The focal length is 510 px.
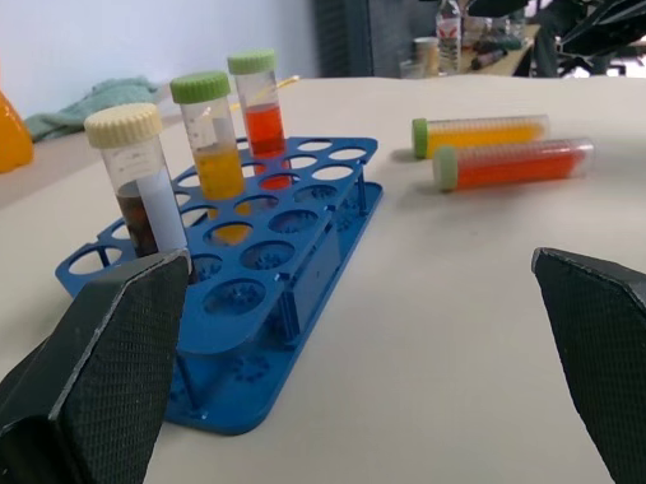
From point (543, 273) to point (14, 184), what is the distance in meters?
0.588

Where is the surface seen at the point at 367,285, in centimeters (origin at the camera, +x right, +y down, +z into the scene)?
(2.6, 2.5, 28.9)

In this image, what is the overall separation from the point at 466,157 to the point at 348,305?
0.169 m

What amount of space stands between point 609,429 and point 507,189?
31.6cm

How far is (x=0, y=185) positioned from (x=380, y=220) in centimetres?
44.1

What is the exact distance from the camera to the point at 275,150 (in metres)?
0.379

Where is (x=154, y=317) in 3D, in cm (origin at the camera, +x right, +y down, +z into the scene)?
(-2.8, 1.3, 8.4)

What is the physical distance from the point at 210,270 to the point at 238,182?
0.272 feet

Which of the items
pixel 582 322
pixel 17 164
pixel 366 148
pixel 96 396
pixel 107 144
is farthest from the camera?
pixel 17 164

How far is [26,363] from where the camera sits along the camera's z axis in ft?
0.212

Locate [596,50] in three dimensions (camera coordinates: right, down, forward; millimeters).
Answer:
(162, -113, 291)

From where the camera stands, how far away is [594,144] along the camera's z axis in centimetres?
42.5

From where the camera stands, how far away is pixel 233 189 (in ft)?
1.055

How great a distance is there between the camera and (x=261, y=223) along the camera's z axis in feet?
0.934

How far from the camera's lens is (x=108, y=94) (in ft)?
2.364

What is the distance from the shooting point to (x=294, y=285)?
0.240 m

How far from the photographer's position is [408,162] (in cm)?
44.3

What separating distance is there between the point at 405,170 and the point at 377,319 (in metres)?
0.200

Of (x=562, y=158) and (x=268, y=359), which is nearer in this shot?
(x=268, y=359)

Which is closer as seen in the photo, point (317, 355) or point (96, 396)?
point (96, 396)

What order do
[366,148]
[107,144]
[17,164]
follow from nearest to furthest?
[107,144], [366,148], [17,164]

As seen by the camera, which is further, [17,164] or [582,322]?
[17,164]

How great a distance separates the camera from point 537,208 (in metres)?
0.340
